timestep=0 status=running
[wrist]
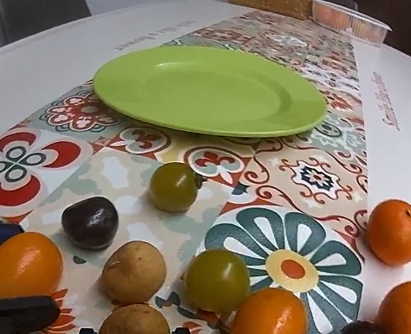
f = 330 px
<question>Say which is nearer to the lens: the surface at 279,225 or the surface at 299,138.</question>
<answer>the surface at 279,225</answer>
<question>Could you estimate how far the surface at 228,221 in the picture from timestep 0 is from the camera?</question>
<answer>18.0cm</answer>
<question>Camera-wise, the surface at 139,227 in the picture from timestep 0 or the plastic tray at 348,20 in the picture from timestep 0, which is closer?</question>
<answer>the surface at 139,227 in the picture from timestep 0</answer>
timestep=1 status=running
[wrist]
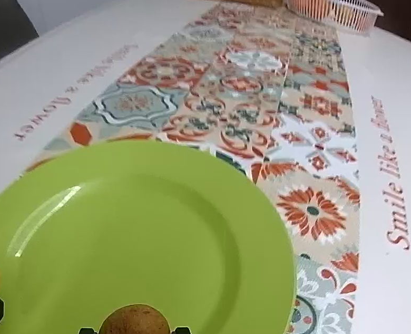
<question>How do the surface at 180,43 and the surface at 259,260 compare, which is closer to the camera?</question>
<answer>the surface at 259,260</answer>
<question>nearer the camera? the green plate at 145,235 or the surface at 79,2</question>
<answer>the green plate at 145,235</answer>
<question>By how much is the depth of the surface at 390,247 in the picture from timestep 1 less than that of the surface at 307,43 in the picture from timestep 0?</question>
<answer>39.0cm</answer>
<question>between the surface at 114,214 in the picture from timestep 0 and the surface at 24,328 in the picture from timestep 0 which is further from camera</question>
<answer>the surface at 114,214 in the picture from timestep 0</answer>
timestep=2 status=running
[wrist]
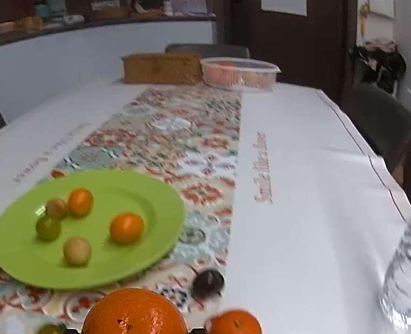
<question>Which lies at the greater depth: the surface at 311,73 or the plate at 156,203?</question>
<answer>the surface at 311,73</answer>
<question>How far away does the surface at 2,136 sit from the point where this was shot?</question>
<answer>65.5cm</answer>
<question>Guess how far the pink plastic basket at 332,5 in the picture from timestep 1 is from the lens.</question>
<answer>69.3cm</answer>
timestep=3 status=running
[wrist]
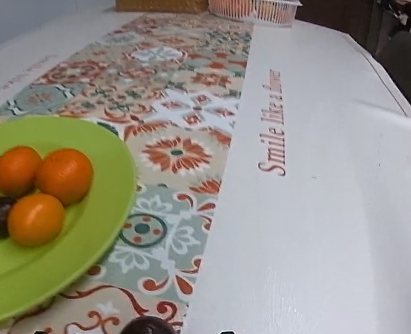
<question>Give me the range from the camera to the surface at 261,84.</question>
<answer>42.5cm</answer>
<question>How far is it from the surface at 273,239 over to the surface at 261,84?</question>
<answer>26.8cm</answer>
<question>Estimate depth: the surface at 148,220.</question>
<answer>21.1cm</answer>
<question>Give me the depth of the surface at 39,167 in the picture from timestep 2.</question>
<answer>49.3cm</answer>
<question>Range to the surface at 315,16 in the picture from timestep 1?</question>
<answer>72.2cm</answer>
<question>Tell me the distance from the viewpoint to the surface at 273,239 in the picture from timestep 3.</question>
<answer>20.9cm</answer>
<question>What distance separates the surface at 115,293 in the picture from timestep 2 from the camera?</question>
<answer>10.6cm</answer>
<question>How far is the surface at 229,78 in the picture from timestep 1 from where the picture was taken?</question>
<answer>40.6cm</answer>
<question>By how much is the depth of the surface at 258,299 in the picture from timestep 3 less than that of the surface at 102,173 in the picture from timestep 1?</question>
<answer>6.8cm</answer>
